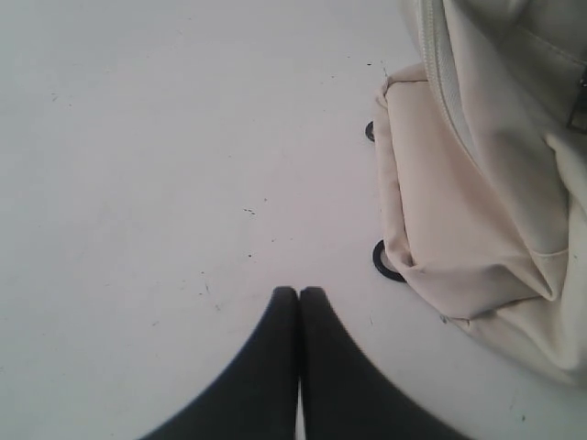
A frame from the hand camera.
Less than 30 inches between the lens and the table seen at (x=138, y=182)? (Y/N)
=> Y.
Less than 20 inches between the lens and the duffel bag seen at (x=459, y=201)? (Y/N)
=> Y.
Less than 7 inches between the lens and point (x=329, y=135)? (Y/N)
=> N.
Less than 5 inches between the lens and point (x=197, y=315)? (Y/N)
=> N.
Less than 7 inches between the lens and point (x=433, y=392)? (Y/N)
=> N.
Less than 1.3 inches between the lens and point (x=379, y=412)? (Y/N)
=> N.
